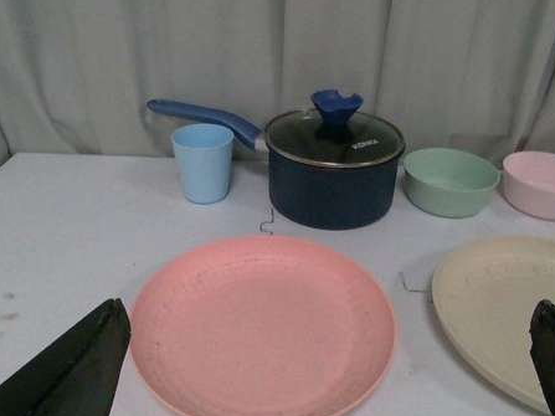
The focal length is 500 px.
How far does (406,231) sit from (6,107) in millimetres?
572

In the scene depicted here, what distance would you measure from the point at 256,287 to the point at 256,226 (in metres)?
0.117

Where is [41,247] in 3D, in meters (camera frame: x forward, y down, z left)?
(0.555, 0.045, 0.266)

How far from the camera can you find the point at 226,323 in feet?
1.486

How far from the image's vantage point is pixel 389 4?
0.586 m

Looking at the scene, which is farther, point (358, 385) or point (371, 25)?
point (371, 25)

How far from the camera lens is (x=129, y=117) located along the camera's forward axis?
2.266 feet

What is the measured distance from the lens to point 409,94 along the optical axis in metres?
0.649

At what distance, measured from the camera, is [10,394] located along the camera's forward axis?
7.2 centimetres

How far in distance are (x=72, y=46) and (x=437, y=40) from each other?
1.521 feet

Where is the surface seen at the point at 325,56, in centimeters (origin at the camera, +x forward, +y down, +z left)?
(62.6, -19.2, -6.2)

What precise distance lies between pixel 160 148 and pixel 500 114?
48.2cm

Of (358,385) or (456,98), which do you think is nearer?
(358,385)

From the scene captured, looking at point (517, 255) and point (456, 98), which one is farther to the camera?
point (456, 98)

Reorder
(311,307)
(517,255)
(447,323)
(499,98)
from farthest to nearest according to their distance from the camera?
1. (499,98)
2. (517,255)
3. (311,307)
4. (447,323)

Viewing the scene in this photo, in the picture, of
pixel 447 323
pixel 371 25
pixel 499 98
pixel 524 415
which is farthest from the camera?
pixel 499 98

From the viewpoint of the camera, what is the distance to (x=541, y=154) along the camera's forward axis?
2.245 feet

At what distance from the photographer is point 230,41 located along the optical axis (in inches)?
24.61

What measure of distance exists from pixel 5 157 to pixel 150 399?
519mm

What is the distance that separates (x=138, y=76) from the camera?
0.655 metres

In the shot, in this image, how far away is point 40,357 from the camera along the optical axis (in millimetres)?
80

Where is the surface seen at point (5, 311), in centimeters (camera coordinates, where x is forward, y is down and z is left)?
(46.8, 9.8, 25.8)

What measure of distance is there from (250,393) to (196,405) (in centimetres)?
4.2
